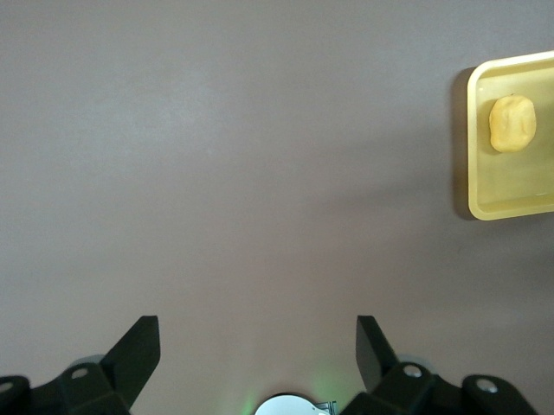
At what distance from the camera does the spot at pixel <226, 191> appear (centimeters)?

60.1

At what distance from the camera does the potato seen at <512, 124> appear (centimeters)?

53.0

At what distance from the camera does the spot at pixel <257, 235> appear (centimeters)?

62.0

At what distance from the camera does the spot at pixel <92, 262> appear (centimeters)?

64.0

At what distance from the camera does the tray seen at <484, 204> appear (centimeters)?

59.4

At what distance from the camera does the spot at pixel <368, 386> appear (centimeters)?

12.3

